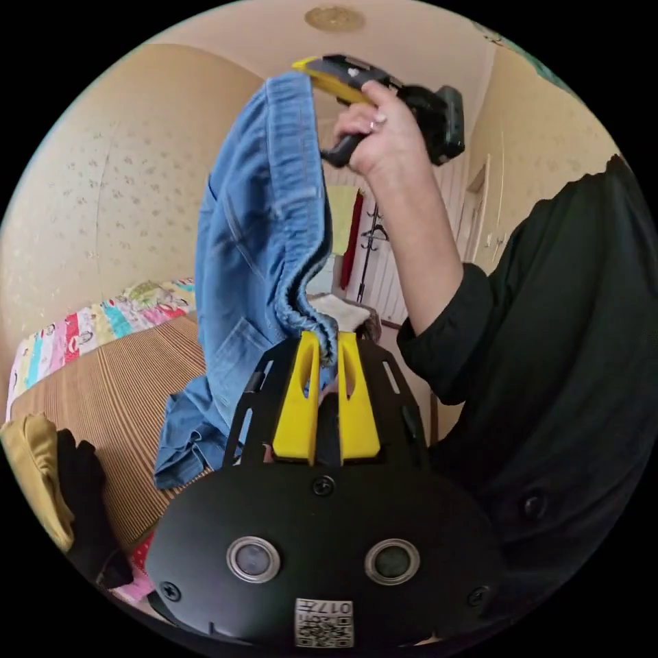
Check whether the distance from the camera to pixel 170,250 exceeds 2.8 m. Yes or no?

no

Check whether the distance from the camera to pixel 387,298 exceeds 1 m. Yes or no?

yes

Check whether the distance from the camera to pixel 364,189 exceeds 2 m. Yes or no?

yes

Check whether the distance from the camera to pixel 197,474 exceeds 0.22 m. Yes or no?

yes

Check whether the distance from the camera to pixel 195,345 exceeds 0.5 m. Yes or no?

yes

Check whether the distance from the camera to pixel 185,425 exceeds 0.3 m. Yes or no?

yes

